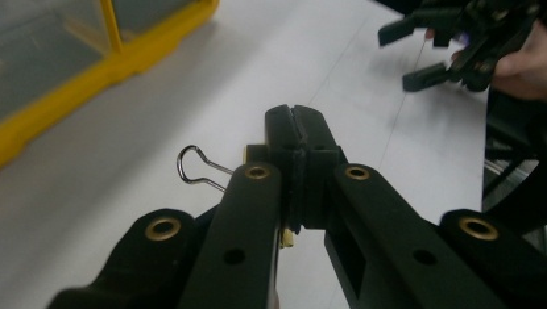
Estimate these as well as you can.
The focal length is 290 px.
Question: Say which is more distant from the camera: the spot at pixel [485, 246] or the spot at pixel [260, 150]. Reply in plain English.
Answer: The spot at pixel [260, 150], I'd say.

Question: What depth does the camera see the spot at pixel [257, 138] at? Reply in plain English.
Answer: I'd say 262 millimeters.

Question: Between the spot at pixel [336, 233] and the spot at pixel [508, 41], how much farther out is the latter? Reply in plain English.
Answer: The spot at pixel [508, 41] is 183 millimeters farther back.

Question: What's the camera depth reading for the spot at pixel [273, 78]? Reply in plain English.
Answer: 310 millimeters, roughly.

